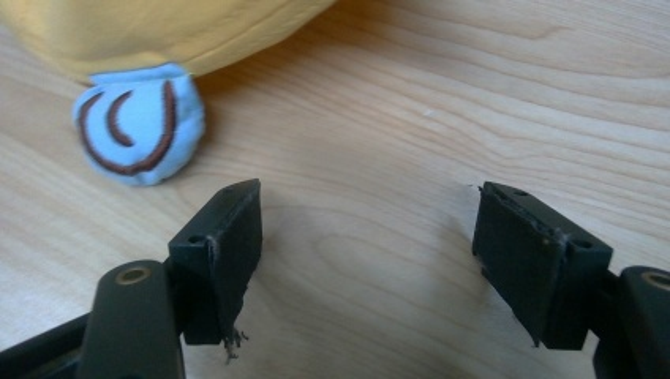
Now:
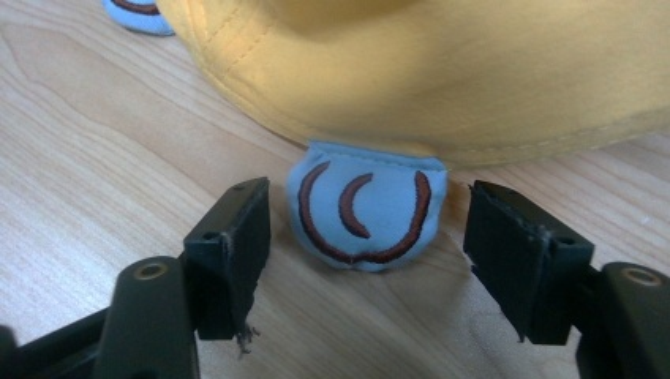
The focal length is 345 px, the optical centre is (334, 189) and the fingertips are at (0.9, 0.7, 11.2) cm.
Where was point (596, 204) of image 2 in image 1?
[383, 104]
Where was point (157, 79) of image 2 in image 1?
out of view
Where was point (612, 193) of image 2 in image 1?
[399, 94]
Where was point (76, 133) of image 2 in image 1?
out of view
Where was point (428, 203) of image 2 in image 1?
[175, 105]
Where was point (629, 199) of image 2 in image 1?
[414, 97]
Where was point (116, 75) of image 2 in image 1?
out of view
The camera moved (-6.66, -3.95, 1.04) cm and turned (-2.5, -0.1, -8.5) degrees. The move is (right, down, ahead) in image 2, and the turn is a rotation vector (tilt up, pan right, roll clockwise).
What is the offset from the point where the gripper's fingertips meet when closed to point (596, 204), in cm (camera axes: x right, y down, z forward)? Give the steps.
In image 1: (383, 104)
Lens distortion: small
With the camera's turn undone = (383, 104) rotated by (2.5, 0.1, 8.5) degrees = (397, 96)
Parallax in x = 397 - 596 = -199 px
Pixels from centre = 397 - 334 = 63 px
Depth = (focal length × move right - pixels from centre × move ahead) / parallax = (345 × (-6.66) - 63 × 1.04) / (-199) = (-2297.7 - 65.52) / (-199) = -2363.22 / (-199) = 11.9 cm
Right of the camera ≈ 9.2 cm
Down from the camera ≈ 0.5 cm
From the fingertips = (right, down, depth) - fingertips = (9.2, 0.5, 11.9) - (0.9, 0.7, 11.2) = (8.3, -0.2, 0.7) cm
Would the fingertips close on that exact spot? no
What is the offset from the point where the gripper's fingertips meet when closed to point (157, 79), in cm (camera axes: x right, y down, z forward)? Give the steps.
In image 1: out of view, so can't triangulate
Estimated depth ≈ 12.9 cm
Right of the camera = (x - centre x) × depth / focal length = (157 - 334) × 12.9 / 345 = -6.6 cm
Down from the camera = (y - centre y) × depth / focal length = (79 - 189) × 12.9 / 345 = -4.1 cm
From the fingertips = (right, down, depth) - fingertips = (-6.6, -4.1, 12.9) - (0.9, 0.7, 11.2) = (-7.5, -4.8, 1.7) cm
Would the fingertips close on that exact spot? no
